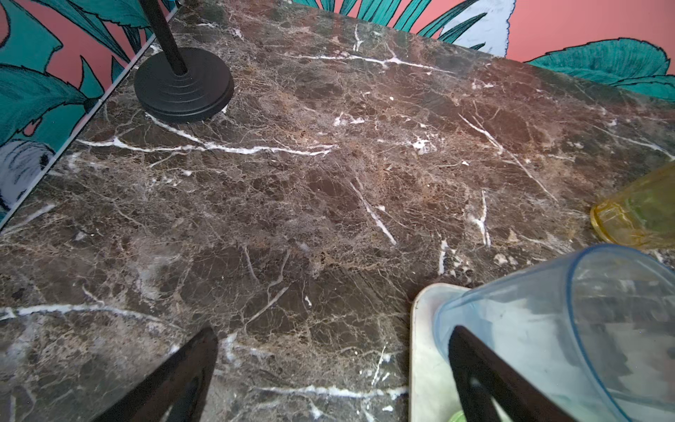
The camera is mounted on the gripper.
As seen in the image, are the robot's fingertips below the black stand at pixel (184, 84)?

yes

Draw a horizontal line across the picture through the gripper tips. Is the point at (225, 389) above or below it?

below

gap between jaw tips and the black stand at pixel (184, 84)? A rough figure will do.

0.32 m

